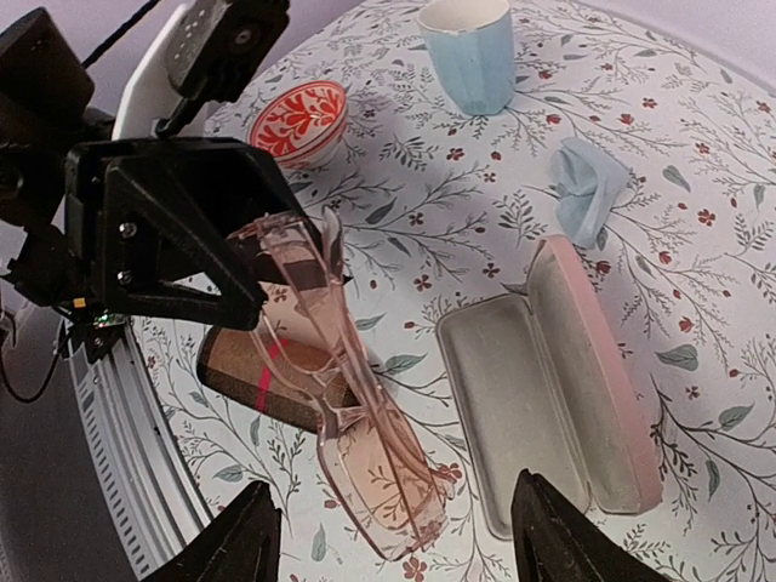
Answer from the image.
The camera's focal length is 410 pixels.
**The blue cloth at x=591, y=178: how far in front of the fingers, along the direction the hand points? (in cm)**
The blue cloth at x=591, y=178: 24.4 cm.

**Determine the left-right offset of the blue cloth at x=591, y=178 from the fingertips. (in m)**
It's 0.162 m right.

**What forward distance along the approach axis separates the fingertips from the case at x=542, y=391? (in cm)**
About 14.5 cm along the axis.

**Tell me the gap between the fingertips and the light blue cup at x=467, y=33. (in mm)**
Distance is 325 mm.

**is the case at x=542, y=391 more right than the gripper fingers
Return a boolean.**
True

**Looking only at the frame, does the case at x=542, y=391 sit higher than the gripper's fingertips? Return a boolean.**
True.

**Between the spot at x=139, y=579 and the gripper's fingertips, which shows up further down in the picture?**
The spot at x=139, y=579 is further down in the picture.

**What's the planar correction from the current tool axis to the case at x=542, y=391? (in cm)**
Move 10.3 cm right and 8.8 cm down.

